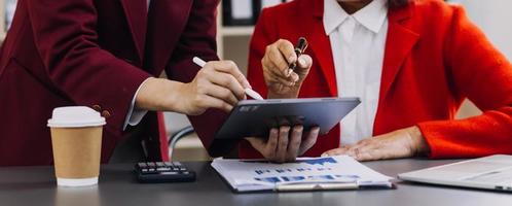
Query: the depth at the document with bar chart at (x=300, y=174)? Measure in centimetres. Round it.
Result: About 182 cm
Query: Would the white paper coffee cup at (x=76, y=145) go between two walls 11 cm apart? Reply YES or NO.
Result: YES
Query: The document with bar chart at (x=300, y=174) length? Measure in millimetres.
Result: About 282 mm
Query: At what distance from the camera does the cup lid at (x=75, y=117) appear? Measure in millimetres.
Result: About 1733 mm
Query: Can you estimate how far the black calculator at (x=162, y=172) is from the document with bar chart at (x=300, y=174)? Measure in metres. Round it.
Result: About 0.22 m
